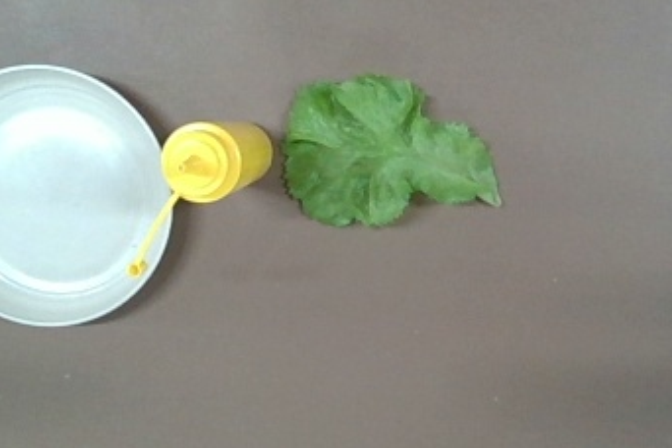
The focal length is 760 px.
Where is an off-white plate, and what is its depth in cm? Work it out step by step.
Position in the image: (40, 181)
Opposite edges: (42, 65), (42, 325)
Size in the image = 325 − 65 = 260 px
Physical size ≈ 19.7 cm
Distance from the camera = focal length × physical size ÷ size in the image = 760 × 19.7 ÷ 260 = 57.6 cm
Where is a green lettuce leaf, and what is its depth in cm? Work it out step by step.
Position in the image: (362, 150)
Opposite edges: (285, 165), (473, 133)
Size in the image = √((473 − 285)² + (165 − 133)²) = 191 px
Physical size ≈ 14.1 cm
Distance from the camera = focal length × physical size ÷ size in the image = 760 × 14.1 ÷ 191 = 56.1 cm
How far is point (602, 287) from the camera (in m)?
0.583
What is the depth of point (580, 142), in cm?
57.2
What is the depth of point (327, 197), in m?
0.568
